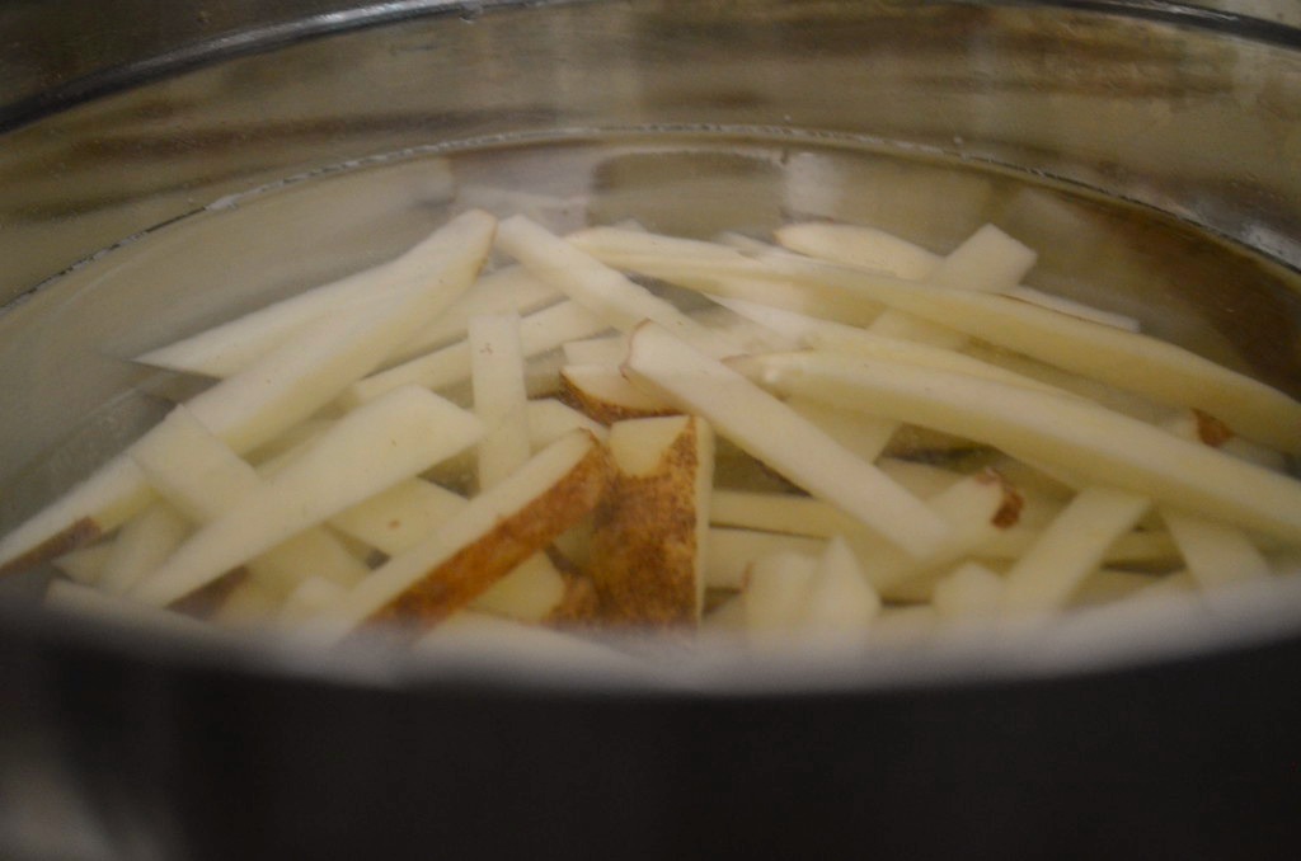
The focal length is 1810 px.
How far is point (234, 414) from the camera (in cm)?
31.3
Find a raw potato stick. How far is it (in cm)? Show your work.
Position in the image: (300, 315)
Endpoints: (140, 362), (553, 291)
Size in the image = √((553 − 140)² + (362 − 291)²) = 419 px
Actual size ≈ 8.0 cm
Depth = focal length × actual size ÷ size in the image = 1810 × 8.0 ÷ 419 = 34.6 cm
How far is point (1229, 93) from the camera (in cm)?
36.5
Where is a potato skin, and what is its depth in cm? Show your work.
Position in the image: (502, 545)
Endpoints: (367, 621), (611, 465)
Size in the image = √((611 − 367)² + (621 − 465)²) = 290 px
Actual size ≈ 4.4 cm
Depth = focal length × actual size ÷ size in the image = 1810 × 4.4 ÷ 290 = 27.5 cm
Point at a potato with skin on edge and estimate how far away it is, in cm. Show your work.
Position in the image: (653, 523)
Endpoints: (643, 625), (668, 417)
Size in the image = √((668 − 643)² + (625 − 417)²) = 209 px
Actual size ≈ 3.3 cm
Depth = focal length × actual size ÷ size in the image = 1810 × 3.3 ÷ 209 = 28.6 cm
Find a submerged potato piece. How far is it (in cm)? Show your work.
Position in the image: (320, 485)
Endpoints: (136, 594), (458, 408)
Size in the image = √((458 − 136)² + (594 − 408)²) = 372 px
Actual size ≈ 6.1 cm
Depth = focal length × actual size ÷ size in the image = 1810 × 6.1 ÷ 372 = 29.7 cm
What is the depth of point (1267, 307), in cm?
35.8
